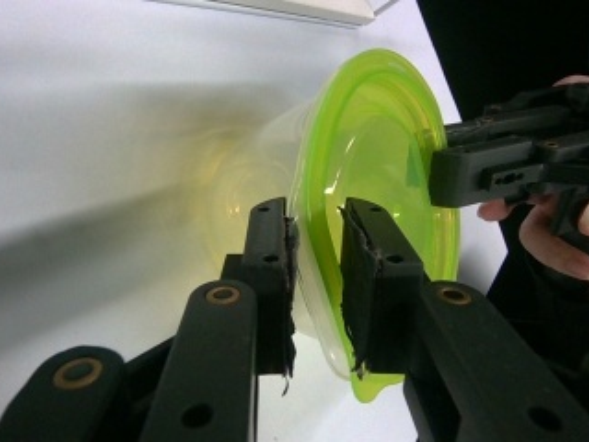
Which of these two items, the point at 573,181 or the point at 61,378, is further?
the point at 573,181

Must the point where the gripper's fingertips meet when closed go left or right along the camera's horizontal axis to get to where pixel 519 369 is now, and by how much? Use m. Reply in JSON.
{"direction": "right", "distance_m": 0.024}

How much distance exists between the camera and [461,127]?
181 mm

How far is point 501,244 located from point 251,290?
451 millimetres

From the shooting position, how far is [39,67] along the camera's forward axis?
120 millimetres

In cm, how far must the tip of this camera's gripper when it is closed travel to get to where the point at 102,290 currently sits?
6.5

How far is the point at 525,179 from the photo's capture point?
6.26 inches

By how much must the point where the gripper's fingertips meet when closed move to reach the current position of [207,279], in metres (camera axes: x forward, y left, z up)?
(0.034, 0.038, -0.014)

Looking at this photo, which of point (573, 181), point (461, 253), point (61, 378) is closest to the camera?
point (61, 378)

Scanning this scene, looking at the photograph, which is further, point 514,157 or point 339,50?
point 339,50

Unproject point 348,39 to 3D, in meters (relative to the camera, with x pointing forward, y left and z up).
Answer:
(0.290, -0.039, 0.131)

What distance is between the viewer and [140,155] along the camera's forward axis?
0.14 m

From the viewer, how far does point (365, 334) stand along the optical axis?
0.08 m

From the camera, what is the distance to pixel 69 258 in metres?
0.11

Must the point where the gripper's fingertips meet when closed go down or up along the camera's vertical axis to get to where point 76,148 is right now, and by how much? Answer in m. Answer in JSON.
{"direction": "up", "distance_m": 0.031}

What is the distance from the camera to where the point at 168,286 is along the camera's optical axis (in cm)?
13.5

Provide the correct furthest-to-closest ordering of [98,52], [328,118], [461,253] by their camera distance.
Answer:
[461,253] > [98,52] > [328,118]

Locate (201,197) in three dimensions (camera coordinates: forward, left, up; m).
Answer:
(0.155, 0.037, 0.009)

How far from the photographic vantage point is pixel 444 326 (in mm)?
62

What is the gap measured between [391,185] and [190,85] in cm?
9.2

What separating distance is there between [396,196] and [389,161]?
16 mm

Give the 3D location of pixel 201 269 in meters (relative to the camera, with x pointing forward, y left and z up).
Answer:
(0.147, 0.035, -0.018)

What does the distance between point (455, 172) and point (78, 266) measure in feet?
0.44

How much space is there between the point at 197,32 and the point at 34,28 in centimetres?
7.1

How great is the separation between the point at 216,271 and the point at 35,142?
7.3 cm

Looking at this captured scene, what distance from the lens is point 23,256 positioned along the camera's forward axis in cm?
10.5
